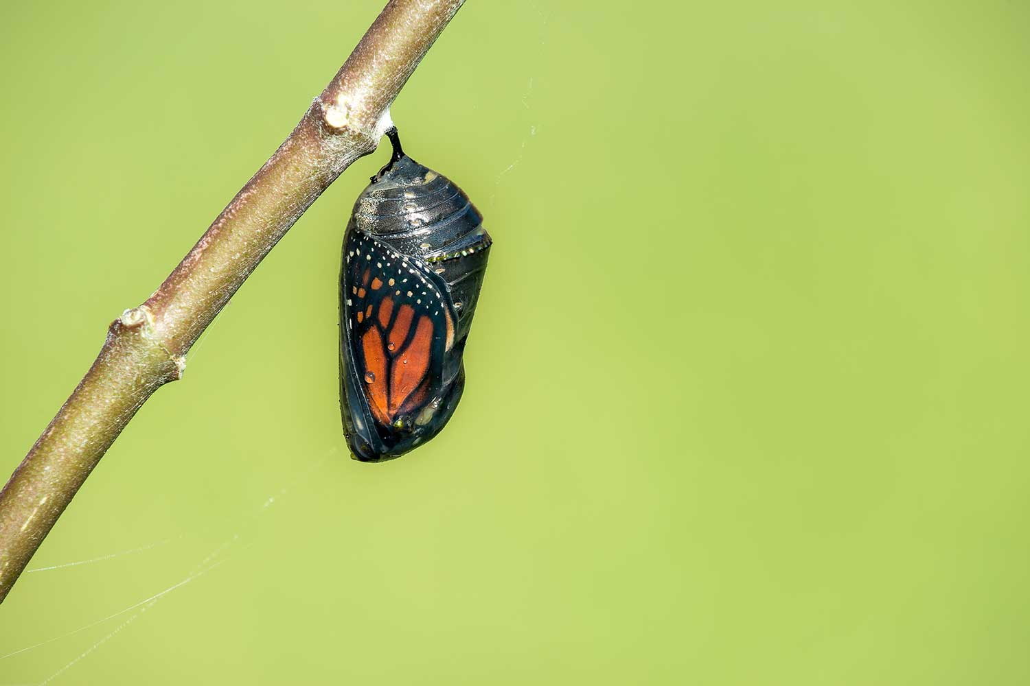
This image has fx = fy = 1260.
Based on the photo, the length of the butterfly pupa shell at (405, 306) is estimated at 3 cm.
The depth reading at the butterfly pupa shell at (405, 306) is 11 cm.
